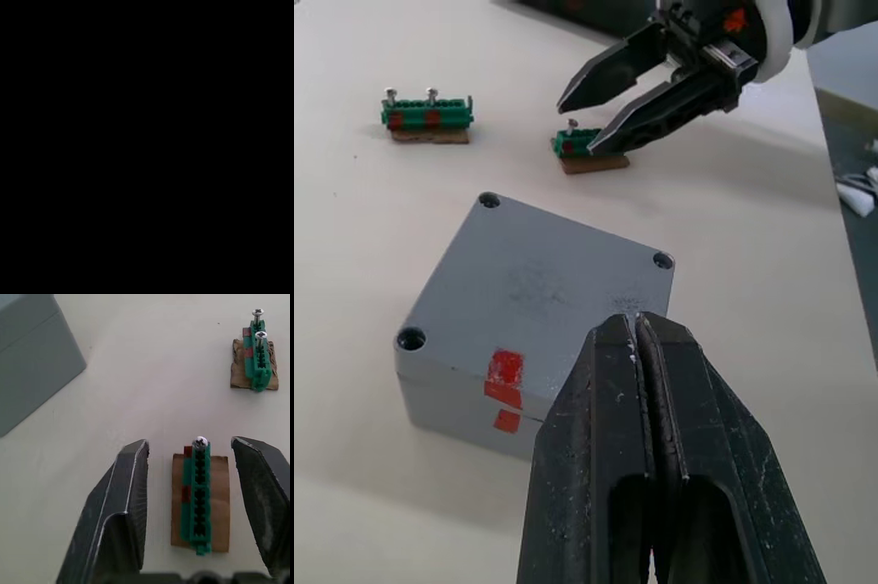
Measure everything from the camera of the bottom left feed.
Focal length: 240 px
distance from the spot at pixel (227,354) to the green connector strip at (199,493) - 0.106 m
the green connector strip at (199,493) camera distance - 0.103 m
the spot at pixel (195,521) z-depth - 0.097 m
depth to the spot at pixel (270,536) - 0.064 m
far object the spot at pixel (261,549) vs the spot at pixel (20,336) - The spot at pixel (20,336)
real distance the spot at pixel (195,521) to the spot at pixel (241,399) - 0.082 m
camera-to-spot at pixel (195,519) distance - 0.097 m
